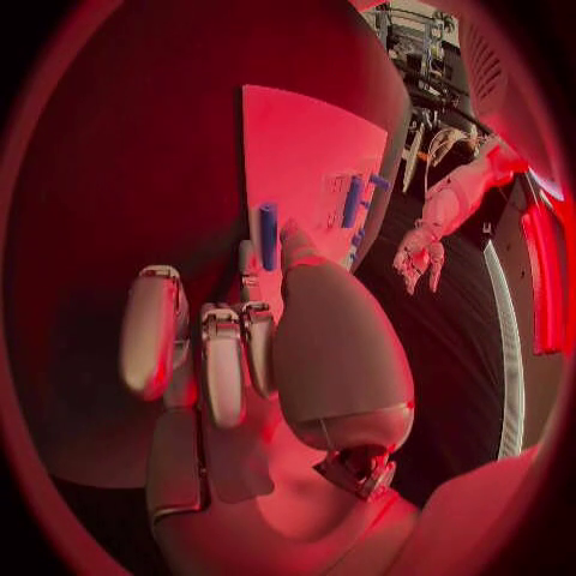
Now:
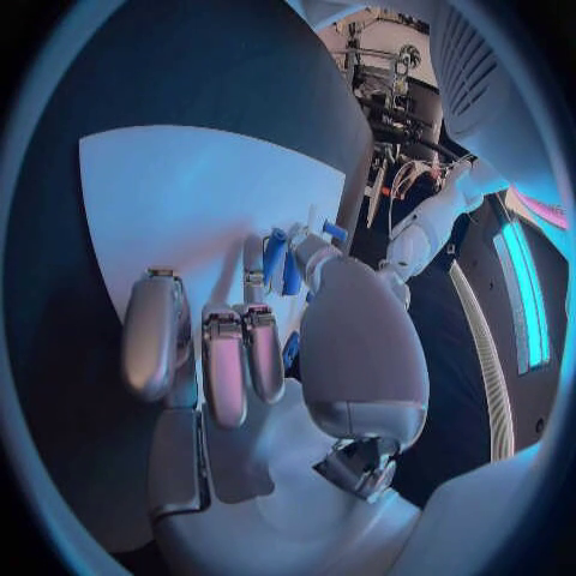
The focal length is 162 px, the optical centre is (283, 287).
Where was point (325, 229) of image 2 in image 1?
[372, 180]
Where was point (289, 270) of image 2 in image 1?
[350, 205]
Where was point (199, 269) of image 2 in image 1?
[300, 189]
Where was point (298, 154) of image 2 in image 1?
[356, 118]
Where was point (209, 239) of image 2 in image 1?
[307, 169]
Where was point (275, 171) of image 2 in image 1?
[343, 129]
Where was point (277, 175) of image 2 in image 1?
[345, 133]
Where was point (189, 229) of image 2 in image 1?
[299, 159]
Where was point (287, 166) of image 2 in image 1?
[350, 127]
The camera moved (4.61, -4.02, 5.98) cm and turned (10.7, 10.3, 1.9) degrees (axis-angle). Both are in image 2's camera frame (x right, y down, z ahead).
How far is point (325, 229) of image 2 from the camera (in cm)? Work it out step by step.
In image 1: (372, 180)
Lens distortion: too large to triangulate
Depth by eye ≈ 26.1 cm
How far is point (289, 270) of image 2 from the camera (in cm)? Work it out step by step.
In image 1: (350, 205)
Lens distortion: too large to triangulate
Depth by eye ≈ 17.8 cm
